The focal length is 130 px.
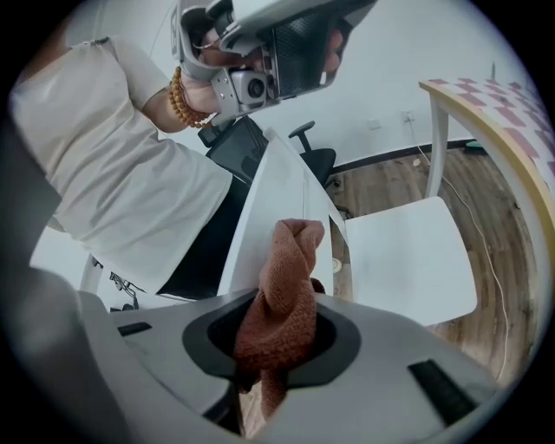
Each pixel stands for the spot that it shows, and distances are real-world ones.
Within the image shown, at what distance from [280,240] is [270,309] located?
49 millimetres

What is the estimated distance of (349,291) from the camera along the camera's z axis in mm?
684

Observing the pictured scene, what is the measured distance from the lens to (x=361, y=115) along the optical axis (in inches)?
27.38

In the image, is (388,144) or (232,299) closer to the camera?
(232,299)

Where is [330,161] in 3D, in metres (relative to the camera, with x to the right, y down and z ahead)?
(0.319, -0.357, 0.703)

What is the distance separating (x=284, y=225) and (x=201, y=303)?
83 mm

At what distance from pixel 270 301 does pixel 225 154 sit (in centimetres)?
109.6

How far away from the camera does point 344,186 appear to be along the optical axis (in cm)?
106.9

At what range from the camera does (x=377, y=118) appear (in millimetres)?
660

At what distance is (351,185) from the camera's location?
1.027 m

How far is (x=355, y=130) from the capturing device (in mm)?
803

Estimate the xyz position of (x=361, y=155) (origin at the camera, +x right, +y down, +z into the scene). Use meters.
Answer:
(0.735, -0.581, 0.958)

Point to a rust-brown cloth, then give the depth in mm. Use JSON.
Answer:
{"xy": [285, 278], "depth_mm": 84}

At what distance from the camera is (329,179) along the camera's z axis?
120.4 cm

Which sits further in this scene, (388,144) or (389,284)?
(388,144)

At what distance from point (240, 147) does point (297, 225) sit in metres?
1.053

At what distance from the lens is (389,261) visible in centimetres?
34.1

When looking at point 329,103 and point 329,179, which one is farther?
point 329,179
